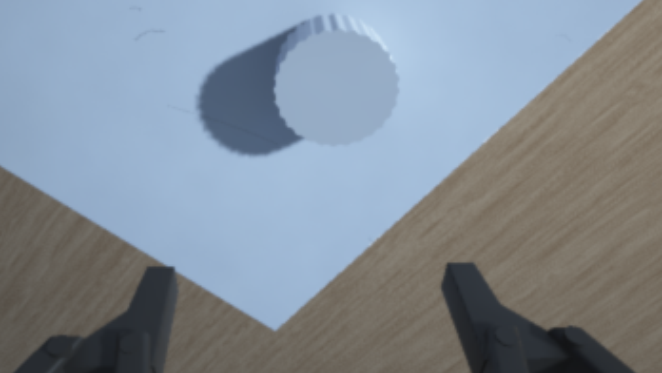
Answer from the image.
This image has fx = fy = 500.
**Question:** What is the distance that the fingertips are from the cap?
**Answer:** roughly 11.6 cm

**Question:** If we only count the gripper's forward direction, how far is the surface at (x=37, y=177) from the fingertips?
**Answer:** roughly 14.3 cm

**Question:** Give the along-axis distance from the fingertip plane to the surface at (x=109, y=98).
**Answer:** roughly 14.7 cm

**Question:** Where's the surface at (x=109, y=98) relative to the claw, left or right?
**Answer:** left

